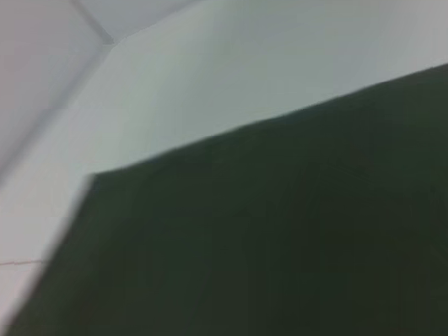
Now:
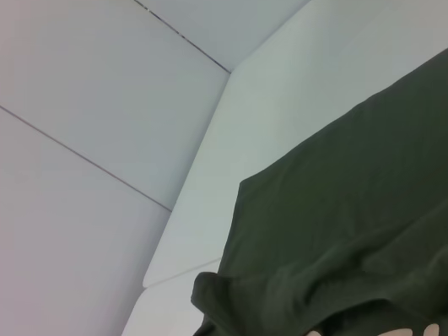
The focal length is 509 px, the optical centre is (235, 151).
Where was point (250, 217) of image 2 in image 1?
[93, 219]
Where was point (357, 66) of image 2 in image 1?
[250, 82]
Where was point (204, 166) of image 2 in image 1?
[54, 140]
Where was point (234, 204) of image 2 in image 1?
[78, 197]
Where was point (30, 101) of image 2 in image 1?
out of view
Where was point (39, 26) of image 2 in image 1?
out of view
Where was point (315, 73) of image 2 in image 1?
[204, 75]
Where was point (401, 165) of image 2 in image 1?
[276, 213]
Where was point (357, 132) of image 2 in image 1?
[235, 158]
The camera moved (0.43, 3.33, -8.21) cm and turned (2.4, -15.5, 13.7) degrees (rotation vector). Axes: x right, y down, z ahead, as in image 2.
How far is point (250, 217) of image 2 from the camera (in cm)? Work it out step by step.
Same point in image 1: (93, 219)
Lens distortion: small
Corrected for the turn = (93, 219) rotated by (-2.4, 15.5, -13.7) degrees = (254, 253)
Parallax in y = 253 − 217 = 36 px
Pixels from centre = 253 − 151 = 102 px
Depth = (focal length × move down − pixels from centre × move ahead) ÷ parallax = (509 × 3.33 − 102 × (-8.21)) ÷ 36 = (1694.97 − (-837.42)) ÷ 36 = 2532.39 ÷ 36 = 70.3 cm
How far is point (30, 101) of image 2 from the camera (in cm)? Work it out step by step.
Same point in image 1: out of view, so can't triangulate
Depth by eye ≈ 97.3 cm
